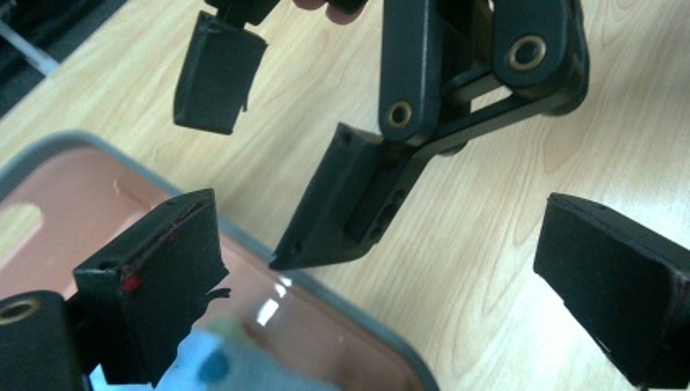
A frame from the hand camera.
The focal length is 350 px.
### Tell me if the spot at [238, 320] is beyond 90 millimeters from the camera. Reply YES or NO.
YES

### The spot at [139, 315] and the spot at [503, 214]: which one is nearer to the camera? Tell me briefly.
Pretty sure it's the spot at [139, 315].

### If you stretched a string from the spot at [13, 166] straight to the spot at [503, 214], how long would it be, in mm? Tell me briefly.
My estimate is 299 millimeters.

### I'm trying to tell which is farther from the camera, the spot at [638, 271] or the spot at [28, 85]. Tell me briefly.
My answer is the spot at [28, 85].

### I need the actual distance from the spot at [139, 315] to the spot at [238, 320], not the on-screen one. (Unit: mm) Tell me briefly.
Around 182 millimeters, point to point.

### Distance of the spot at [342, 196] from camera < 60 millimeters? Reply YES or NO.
NO

